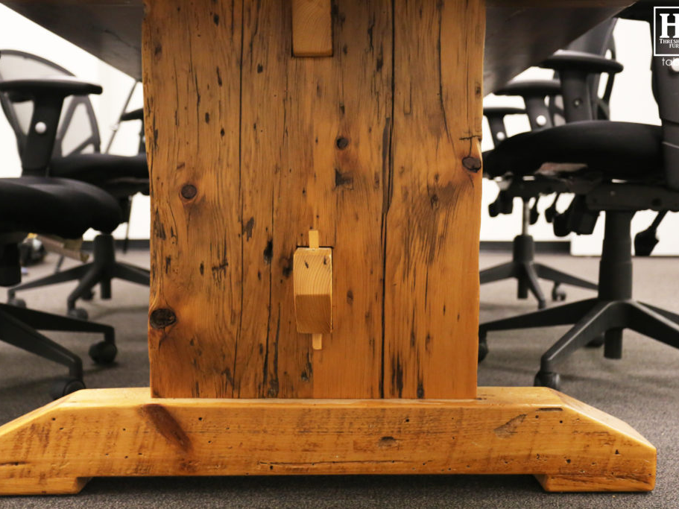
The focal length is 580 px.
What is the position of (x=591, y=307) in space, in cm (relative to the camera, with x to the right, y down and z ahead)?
(66, 14, 152)

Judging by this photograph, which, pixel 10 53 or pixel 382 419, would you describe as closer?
pixel 382 419

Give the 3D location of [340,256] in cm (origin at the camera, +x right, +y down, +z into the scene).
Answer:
(0, 0, 88)

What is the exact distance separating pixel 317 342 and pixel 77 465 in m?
0.39

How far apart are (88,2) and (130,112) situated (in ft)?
4.56

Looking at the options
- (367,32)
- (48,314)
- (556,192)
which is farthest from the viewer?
(556,192)

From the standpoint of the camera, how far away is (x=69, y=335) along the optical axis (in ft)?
6.35

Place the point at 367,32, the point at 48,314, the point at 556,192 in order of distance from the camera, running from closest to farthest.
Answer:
the point at 367,32 < the point at 48,314 < the point at 556,192

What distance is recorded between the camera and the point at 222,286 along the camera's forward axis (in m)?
0.88

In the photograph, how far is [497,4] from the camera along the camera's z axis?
2.94ft

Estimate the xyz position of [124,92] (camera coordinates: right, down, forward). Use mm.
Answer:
(-1564, -1180, 4227)

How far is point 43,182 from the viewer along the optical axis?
1.27 m

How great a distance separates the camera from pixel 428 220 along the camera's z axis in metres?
0.87

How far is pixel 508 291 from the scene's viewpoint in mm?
2861

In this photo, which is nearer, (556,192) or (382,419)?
(382,419)

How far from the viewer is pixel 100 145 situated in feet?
7.34

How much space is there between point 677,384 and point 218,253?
1172mm

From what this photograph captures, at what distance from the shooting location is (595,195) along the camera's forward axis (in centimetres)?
126

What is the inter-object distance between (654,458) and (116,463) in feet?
2.58

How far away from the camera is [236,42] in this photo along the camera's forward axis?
2.78ft

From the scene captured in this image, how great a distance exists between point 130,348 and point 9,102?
0.81m

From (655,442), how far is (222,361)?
0.79m
